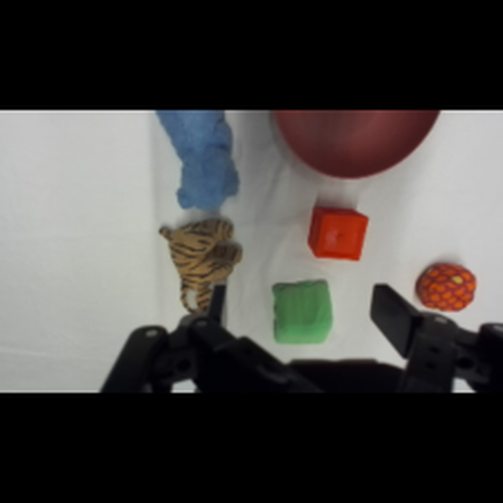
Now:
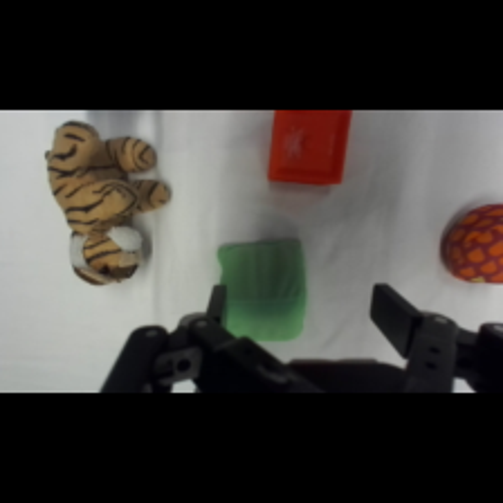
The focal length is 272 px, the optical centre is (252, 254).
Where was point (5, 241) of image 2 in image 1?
[122, 282]
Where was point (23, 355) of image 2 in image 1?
hidden
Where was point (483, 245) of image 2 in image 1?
[440, 293]
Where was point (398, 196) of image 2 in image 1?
[391, 254]
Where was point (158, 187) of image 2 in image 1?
[237, 253]
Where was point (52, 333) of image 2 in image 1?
hidden
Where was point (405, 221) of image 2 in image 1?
[394, 269]
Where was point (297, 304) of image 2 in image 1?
[327, 326]
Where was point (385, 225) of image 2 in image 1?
[381, 272]
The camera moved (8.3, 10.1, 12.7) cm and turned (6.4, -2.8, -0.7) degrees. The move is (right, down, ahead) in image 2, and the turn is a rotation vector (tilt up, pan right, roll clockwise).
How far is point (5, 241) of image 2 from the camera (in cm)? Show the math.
Same point in image 1: (122, 282)
Lens distortion: small
With the camera's turn undone = (122, 282) rotated by (-6.4, 2.8, 0.7) degrees = (135, 311)
Parallax in x = 135 - 5 = 130 px
Pixels from centre = 135 - 252 = -117 px
Depth = (focal length · move right - pixels from centre · move ahead) / parallax = (272 · 8.3 - (-117) · 12.7) / 130 = (2257.6 - (-1485.9)) / 130 = 3743.5 / 130 = 28.8 cm
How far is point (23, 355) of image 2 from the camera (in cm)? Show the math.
Same point in image 1: hidden, so can't triangulate
Depth by eye ≈ 31.9 cm
